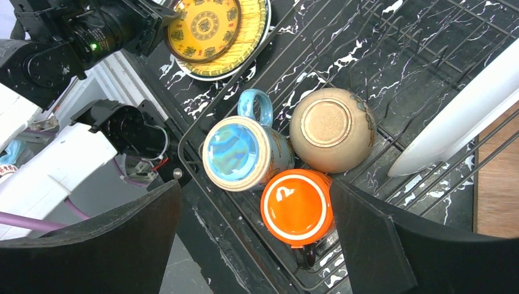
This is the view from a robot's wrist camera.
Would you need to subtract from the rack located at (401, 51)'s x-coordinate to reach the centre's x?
yes
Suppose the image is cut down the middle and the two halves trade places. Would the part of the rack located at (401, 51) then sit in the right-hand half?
no
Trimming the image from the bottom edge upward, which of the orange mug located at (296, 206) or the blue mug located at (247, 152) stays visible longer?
the blue mug
